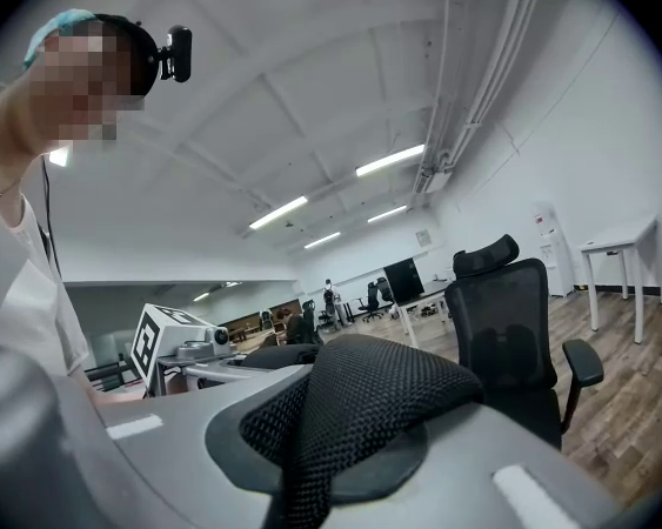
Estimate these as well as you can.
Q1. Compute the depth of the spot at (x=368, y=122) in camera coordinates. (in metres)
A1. 2.70

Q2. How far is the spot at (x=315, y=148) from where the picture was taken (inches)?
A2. 117

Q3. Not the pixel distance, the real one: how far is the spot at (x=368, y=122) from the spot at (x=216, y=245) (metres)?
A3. 3.95

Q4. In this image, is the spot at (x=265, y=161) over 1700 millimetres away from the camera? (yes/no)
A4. Yes.

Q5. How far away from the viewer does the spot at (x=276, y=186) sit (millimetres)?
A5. 3658

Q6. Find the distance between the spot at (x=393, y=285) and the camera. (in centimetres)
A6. 220

